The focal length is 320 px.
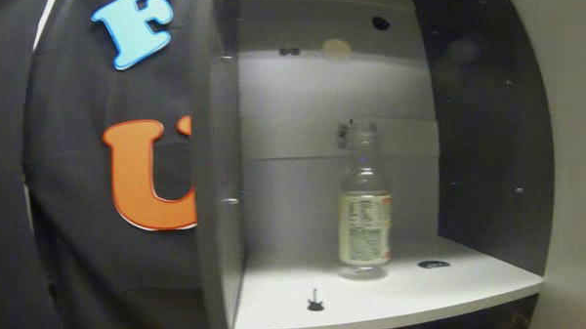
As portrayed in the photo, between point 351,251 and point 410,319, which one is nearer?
point 410,319

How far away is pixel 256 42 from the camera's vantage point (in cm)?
22.9

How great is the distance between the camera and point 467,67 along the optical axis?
195mm

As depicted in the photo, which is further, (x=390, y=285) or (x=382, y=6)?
(x=382, y=6)

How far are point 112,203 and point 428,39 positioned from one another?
421 millimetres

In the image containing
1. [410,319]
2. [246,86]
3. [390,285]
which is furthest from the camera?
[246,86]

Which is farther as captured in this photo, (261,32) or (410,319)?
(261,32)

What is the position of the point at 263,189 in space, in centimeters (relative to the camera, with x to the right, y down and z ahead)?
(-2.1, 2.0, 22.3)

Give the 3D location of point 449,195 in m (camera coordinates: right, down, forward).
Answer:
(0.124, 0.023, 0.224)

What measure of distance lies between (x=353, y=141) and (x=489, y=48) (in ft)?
0.424

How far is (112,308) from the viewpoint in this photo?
360mm

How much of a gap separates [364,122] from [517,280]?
16.3 cm

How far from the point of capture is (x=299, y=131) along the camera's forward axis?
0.748 feet

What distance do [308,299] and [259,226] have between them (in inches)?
3.86

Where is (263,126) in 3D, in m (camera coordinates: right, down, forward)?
(-0.021, -0.032, 0.225)

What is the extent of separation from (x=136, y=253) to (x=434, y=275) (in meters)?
0.366

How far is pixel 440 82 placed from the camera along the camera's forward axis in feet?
0.749

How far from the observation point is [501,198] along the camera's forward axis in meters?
0.168

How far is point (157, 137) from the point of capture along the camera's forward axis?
0.372 meters

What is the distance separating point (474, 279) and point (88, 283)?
485mm

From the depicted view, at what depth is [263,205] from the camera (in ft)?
0.732

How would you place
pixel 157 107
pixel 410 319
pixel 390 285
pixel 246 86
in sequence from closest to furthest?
pixel 410 319 → pixel 390 285 → pixel 246 86 → pixel 157 107

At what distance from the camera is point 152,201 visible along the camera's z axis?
0.365m
